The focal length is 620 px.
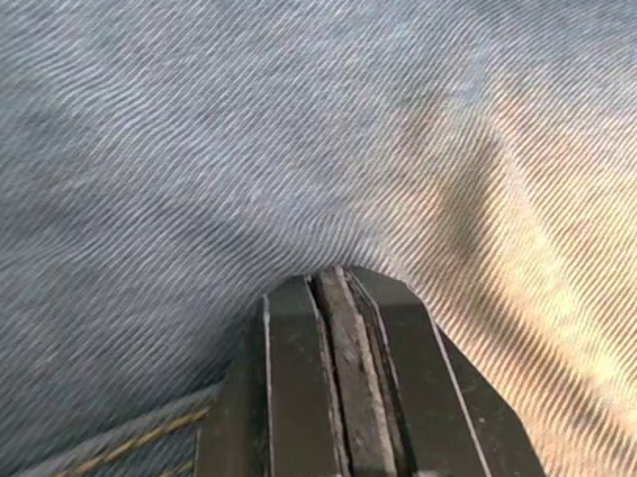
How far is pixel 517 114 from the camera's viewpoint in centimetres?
11.5

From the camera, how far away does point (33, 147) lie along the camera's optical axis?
86 mm

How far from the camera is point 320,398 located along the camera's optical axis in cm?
6.1

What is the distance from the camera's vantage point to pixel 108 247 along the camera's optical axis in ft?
0.288

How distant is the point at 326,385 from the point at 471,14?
79mm

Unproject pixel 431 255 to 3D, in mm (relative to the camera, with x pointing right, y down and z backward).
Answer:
(17, 3, -98)

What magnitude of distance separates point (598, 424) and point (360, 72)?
0.220 feet

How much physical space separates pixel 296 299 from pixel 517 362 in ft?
0.132

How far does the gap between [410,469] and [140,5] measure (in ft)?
0.261

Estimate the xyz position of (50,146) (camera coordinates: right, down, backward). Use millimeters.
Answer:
(-39, -13, -86)

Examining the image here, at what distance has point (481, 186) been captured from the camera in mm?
108

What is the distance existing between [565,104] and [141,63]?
0.076m

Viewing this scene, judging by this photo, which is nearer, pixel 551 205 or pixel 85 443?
pixel 85 443

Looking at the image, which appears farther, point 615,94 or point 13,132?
point 615,94

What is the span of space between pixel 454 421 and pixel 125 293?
5.0 centimetres

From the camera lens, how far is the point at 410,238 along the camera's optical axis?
97mm

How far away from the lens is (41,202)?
0.085m

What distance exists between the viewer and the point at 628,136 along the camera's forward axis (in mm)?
119

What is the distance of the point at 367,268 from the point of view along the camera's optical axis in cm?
9.2

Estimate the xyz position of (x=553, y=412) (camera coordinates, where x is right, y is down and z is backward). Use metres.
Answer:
(0.036, 0.026, -0.095)
